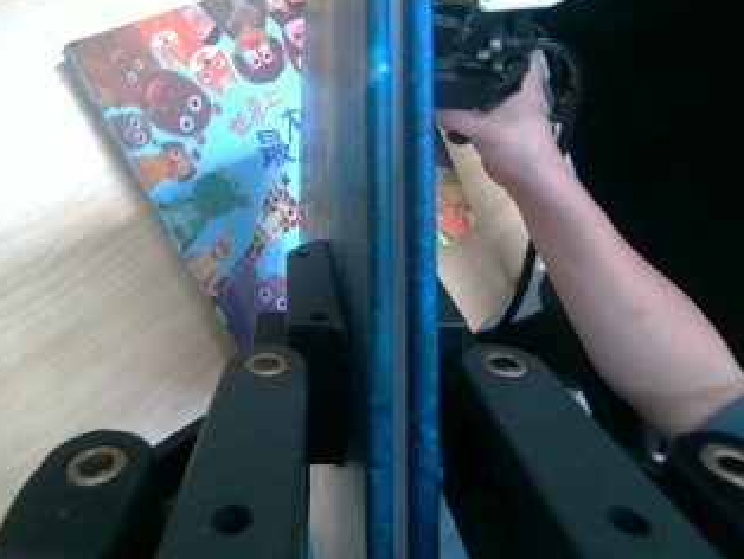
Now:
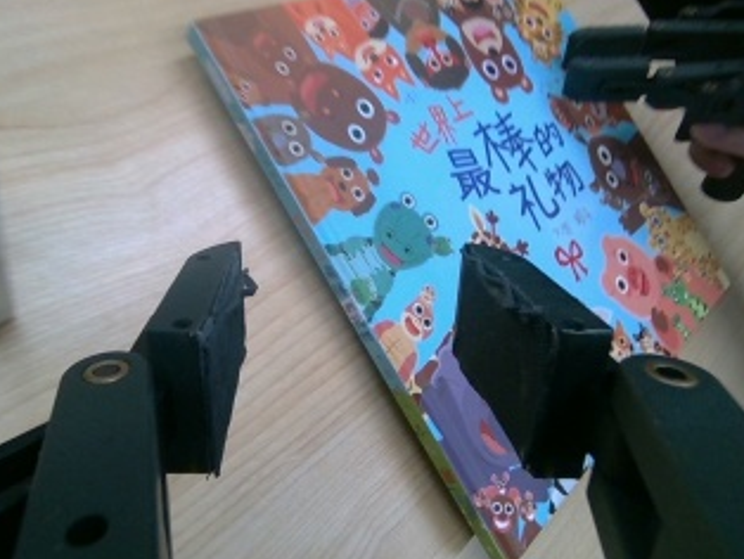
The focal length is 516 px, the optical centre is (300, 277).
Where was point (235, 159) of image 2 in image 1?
[101, 139]
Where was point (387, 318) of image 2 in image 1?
[197, 250]
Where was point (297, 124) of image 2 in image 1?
[141, 119]
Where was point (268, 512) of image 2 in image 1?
[120, 359]
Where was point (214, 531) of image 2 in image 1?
[86, 368]
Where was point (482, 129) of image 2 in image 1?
[288, 112]
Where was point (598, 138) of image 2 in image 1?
hidden
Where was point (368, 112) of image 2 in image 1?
[197, 106]
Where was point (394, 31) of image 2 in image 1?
[225, 37]
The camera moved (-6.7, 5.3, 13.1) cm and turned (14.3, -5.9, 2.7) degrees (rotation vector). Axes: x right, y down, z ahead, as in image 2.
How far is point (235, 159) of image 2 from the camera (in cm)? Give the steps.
In image 1: (101, 139)
Lens distortion: small
Corrected for the turn = (101, 139) rotated by (-14.3, 5.9, -2.7) degrees = (162, 281)
Parallax in y = 281 − 159 = 122 px
Pixels from centre = 281 − 277 = 4 px
Depth = (focal length × move down − pixels from centre × move ahead) / parallax = (516 × 5.3 − 4 × 13.1) / 122 = (2734.8 − 52.4) / 122 = 2682.4 / 122 = 22.0 cm
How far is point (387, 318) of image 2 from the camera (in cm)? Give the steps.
In image 1: (197, 250)
Lens distortion: small
Corrected for the turn = (197, 250) rotated by (-14.3, 5.9, -2.7) degrees = (252, 383)
Parallax in x = 252 − 387 = -135 px
Pixels from centre = 252 − 300 = -48 px
Depth = (focal length × move right − pixels from centre × move ahead) / parallax = (516 × (-6.7) − (-48) × 13.1) / (-135) = (-3457.2 − (-628.8)) / (-135) = -2828.4 / (-135) = 21.0 cm
